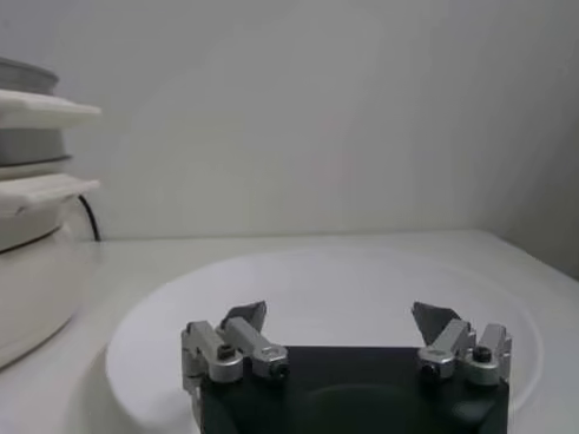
Which of pixel [547, 111] and pixel [5, 94] is at the front, depth-wise? pixel [5, 94]
Please tell me whether pixel [261, 210] or pixel [514, 381] is farther from the camera. pixel [261, 210]
Report the depth value at pixel [512, 216]. Use centimetres. Roughly is fine. Say it as you would aloud. sixty-three centimetres
Estimate how far from the lens pixel [418, 247] is. Use centimetres. Roughly is fine. Say it as you would aloud. fifty-five centimetres
what's the real distance pixel [261, 210] to pixel [547, 111]
Use centimetres. Roughly is fine. Say it as you would aloud. forty-nine centimetres
So how far away from us is pixel [329, 327] in this picture in centimetres? Roughly is fine. Say it as you would aloud. thirty-four centimetres
how far is pixel [329, 327] from pixel [418, 247] in real life
Use centimetres. Roughly is fine. Say it as you would aloud. twenty-seven centimetres
